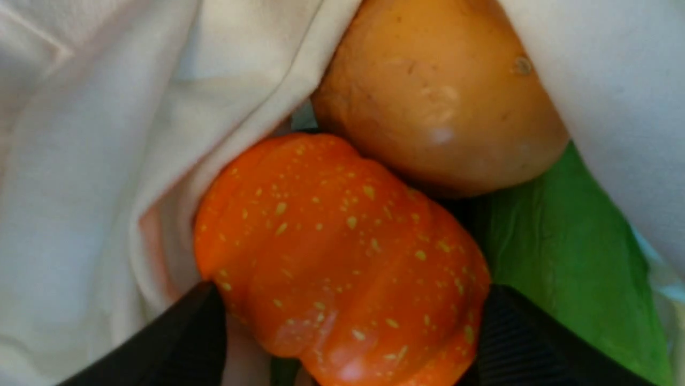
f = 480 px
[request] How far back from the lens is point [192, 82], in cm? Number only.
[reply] 12.5
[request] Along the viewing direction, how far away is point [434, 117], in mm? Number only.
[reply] 109
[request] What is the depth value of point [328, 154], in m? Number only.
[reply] 0.115
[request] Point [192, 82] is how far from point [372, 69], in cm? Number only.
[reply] 4.7
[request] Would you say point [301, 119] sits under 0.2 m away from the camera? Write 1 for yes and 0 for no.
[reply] 1
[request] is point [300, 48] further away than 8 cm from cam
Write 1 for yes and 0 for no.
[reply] 1
